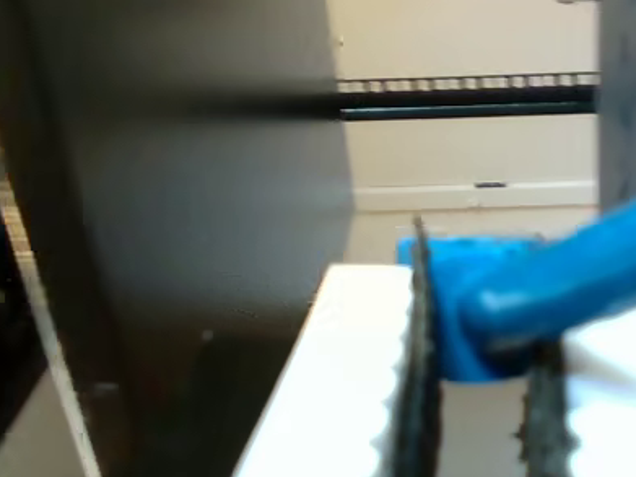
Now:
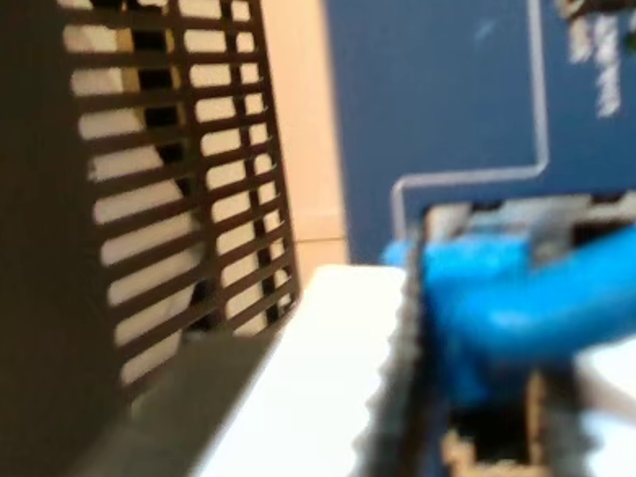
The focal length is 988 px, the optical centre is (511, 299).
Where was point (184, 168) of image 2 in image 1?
out of view
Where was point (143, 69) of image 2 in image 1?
out of view
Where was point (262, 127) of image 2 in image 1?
out of view
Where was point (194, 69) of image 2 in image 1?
out of view
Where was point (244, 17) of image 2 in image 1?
out of view
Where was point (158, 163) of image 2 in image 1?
out of view
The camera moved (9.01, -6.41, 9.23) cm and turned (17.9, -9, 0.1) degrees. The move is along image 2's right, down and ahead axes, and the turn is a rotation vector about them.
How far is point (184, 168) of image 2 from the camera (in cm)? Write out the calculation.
In image 1: out of view, so can't triangulate
Depth by eye ≈ 40.1 cm
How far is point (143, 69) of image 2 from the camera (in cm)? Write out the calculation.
In image 1: out of view, so can't triangulate
Depth by eye ≈ 37.1 cm
